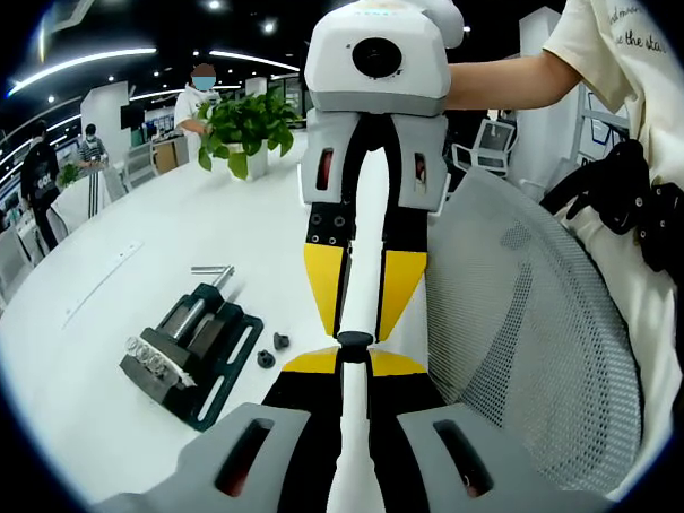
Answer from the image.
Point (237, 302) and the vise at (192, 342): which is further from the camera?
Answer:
point (237, 302)
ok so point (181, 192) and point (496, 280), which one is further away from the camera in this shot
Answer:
point (181, 192)
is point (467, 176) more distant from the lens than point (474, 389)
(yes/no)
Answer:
yes
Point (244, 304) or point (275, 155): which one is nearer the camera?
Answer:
point (244, 304)
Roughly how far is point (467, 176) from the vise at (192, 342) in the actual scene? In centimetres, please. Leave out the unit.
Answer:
45.2
